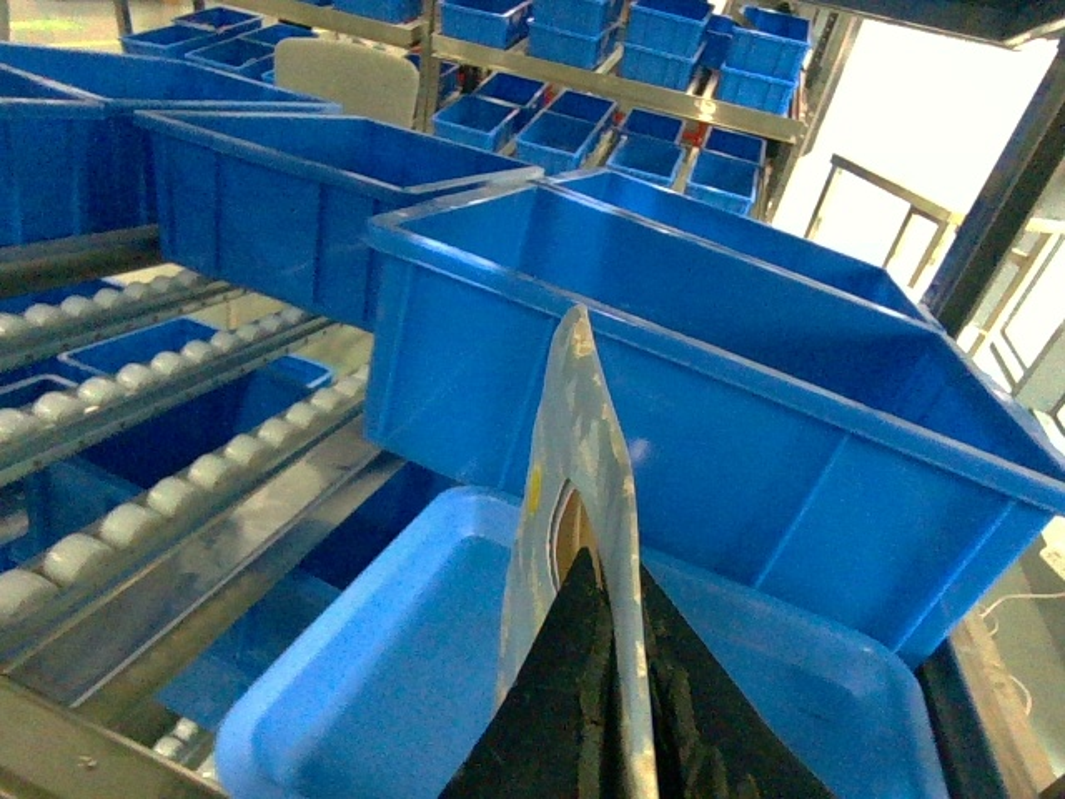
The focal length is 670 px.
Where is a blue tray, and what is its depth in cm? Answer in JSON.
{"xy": [762, 383], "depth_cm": 37.7}
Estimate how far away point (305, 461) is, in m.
0.557
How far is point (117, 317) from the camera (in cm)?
64.7
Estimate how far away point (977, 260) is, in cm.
75.7
